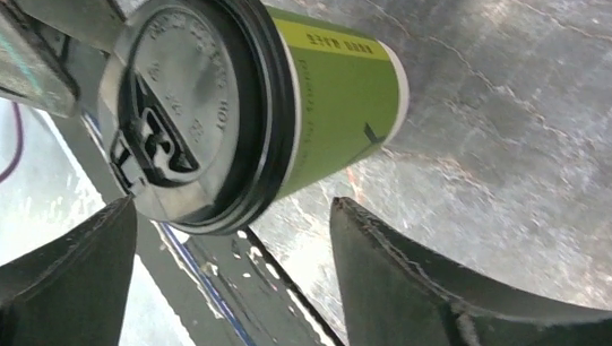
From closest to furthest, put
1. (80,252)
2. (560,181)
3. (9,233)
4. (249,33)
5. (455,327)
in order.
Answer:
1. (455,327)
2. (80,252)
3. (249,33)
4. (560,181)
5. (9,233)

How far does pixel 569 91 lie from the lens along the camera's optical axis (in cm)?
19.9

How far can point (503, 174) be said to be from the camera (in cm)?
21.9

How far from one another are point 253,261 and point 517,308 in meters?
0.261

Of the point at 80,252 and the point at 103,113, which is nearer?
the point at 80,252

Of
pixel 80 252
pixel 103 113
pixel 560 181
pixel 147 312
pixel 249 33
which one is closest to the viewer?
pixel 80 252

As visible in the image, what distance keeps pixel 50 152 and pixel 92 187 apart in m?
0.094

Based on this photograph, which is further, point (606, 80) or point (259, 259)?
point (259, 259)

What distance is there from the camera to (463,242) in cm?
23.5

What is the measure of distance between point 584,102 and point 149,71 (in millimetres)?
161

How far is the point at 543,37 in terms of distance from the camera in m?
0.200

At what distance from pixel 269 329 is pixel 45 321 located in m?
0.261

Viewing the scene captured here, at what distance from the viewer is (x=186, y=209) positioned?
0.527 feet

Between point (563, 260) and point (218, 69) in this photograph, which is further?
point (563, 260)

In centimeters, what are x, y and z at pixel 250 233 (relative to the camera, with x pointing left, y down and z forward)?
(3.7, 4.0, 32.2)

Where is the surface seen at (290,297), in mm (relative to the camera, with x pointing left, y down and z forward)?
(11, 77, 308)

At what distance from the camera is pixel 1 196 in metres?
0.604

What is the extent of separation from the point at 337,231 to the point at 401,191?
112 millimetres

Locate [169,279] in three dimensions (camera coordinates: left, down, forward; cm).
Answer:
(10.9, 8.5, 38.2)

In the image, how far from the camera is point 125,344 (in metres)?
0.448

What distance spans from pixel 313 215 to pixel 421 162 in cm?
7.3

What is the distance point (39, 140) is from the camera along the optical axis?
0.503 metres

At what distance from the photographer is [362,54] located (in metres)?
0.197
